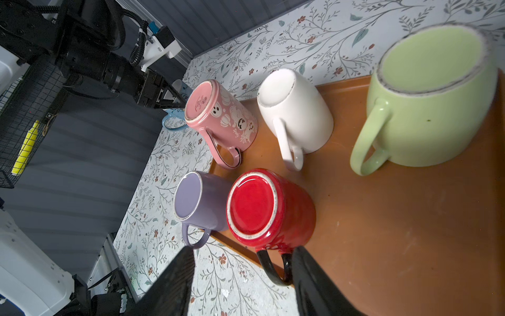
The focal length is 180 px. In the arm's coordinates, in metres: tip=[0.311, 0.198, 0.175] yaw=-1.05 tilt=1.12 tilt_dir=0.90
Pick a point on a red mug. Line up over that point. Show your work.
Red mug: at (271, 210)
Going straight down, the gripper lands at: (328, 261)
Gap right in the picture ~ -0.024 m
Gap up in the picture ~ 0.041 m
Picture right, in the arm's axes = (cos(yaw), sin(yaw)) = (cos(-1.05), sin(-1.05)) = (0.498, -0.867)
Picture up, in the arm's axes = (-sin(yaw), cos(yaw)) = (0.867, 0.498)
Move = gap right * picture right + gap up * picture up = -0.024 * (0.498, -0.867) + 0.041 * (0.867, 0.498) = (0.024, 0.041) m
New position = tip + move = (0.311, 0.198) + (0.024, 0.041) = (0.335, 0.239) m
Length of the move = sqrt(0.024**2 + 0.041**2) = 0.048 m
Lined up to begin with (within 0.02 m)? 0.048 >= 0.02, so no
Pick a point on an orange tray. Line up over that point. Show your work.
Orange tray: at (407, 241)
Going straight down, the gripper lands at: (328, 261)
Gap right in the picture ~ 0.078 m
Gap up in the picture ~ 0.015 m
Picture right, in the arm's axes = (cos(yaw), sin(yaw)) = (cos(-1.05), sin(-1.05)) = (0.498, -0.867)
Picture up, in the arm's axes = (-sin(yaw), cos(yaw)) = (0.867, 0.498)
Move = gap right * picture right + gap up * picture up = 0.078 * (0.498, -0.867) + 0.015 * (0.867, 0.498) = (0.052, -0.060) m
New position = tip + move = (0.311, 0.198) + (0.052, -0.060) = (0.363, 0.138) m
Length of the move = sqrt(0.052**2 + (-0.060)**2) = 0.079 m
Lined up to begin with (within 0.02 m)? 0.079 >= 0.02, so no
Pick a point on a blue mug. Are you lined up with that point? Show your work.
Blue mug: at (176, 113)
Going straight down, the gripper lands at: (328, 261)
Gap right in the picture ~ -0.272 m
Gap up in the picture ~ 0.298 m
Picture right, in the arm's axes = (cos(yaw), sin(yaw)) = (cos(-1.05), sin(-1.05)) = (0.498, -0.867)
Picture up, in the arm's axes = (-sin(yaw), cos(yaw)) = (0.867, 0.498)
Move = gap right * picture right + gap up * picture up = -0.272 * (0.498, -0.867) + 0.298 * (0.867, 0.498) = (0.123, 0.384) m
New position = tip + move = (0.311, 0.198) + (0.123, 0.384) = (0.434, 0.582) m
Length of the move = sqrt(0.123**2 + 0.384**2) = 0.403 m
Lined up (within 0.02 m)? 0.403 >= 0.02, so no
